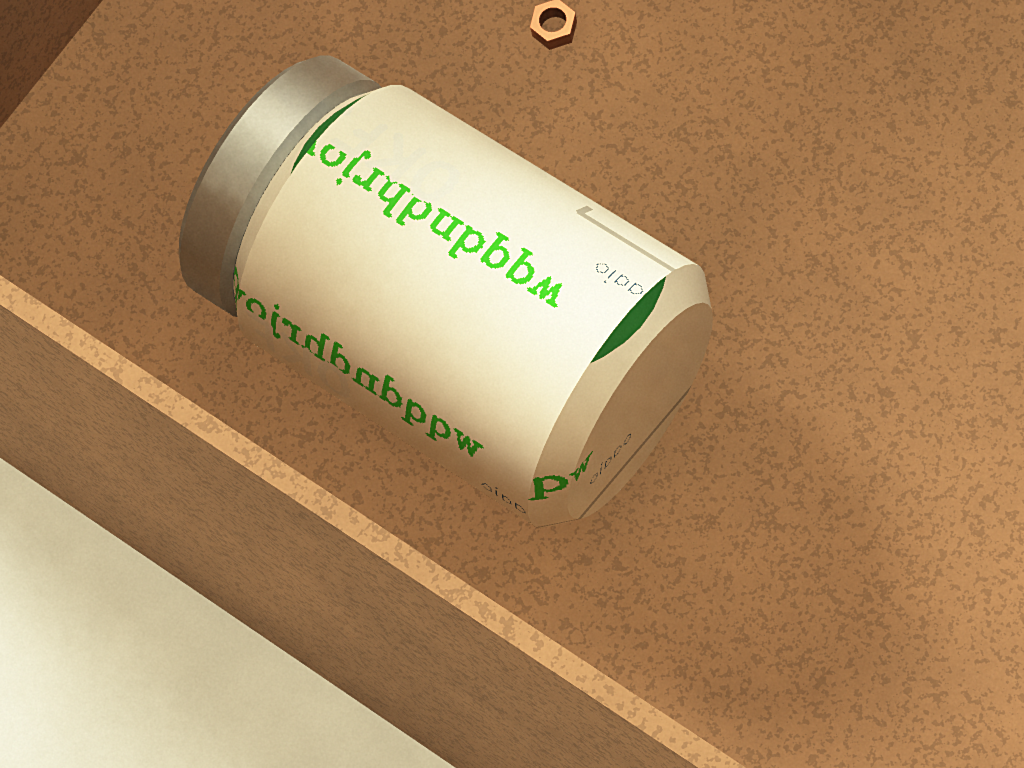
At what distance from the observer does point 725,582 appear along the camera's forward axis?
0.746 metres

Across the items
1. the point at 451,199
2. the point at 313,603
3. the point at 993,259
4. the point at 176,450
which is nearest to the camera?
the point at 176,450

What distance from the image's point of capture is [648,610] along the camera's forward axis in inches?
29.37

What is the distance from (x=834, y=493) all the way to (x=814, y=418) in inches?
0.72

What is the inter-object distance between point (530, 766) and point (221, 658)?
0.109 m

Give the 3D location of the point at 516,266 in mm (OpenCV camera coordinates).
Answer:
(1, -24, 707)

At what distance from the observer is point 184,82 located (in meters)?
0.805

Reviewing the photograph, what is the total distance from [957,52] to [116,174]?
0.198 meters

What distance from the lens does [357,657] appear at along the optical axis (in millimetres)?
695

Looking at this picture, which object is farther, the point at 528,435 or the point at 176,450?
the point at 528,435

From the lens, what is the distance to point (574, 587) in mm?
750

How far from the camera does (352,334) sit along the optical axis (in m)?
0.718

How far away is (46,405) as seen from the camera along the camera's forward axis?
0.670 metres

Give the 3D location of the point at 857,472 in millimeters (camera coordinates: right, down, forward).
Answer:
(76, 20, 752)

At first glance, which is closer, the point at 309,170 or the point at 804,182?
the point at 309,170

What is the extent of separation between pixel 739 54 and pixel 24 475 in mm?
191

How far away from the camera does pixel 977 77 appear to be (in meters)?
0.782

